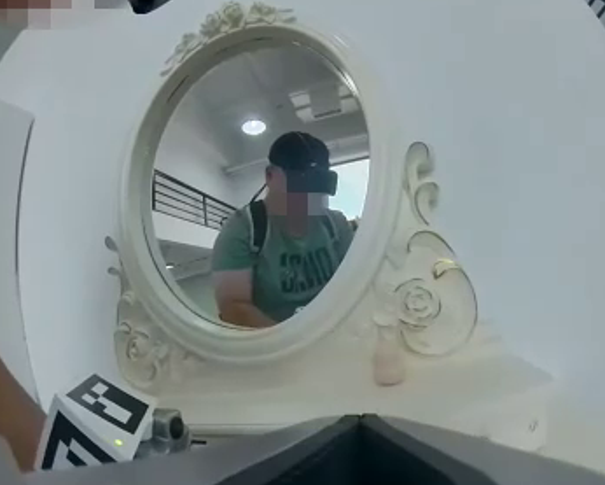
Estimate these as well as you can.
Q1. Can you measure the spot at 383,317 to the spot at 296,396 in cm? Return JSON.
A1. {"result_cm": 17.5}

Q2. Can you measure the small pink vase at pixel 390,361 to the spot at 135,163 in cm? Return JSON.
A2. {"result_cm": 59.0}

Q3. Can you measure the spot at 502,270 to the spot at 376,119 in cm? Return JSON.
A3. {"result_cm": 28.9}

